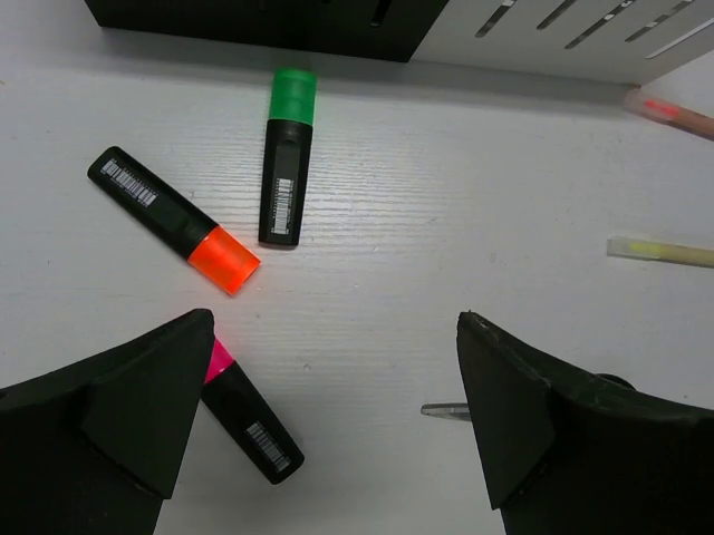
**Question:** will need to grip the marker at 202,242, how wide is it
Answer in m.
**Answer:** 0.025 m.

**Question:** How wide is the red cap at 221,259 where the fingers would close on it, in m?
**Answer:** 0.032 m.

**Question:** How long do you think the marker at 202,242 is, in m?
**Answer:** 0.104 m.

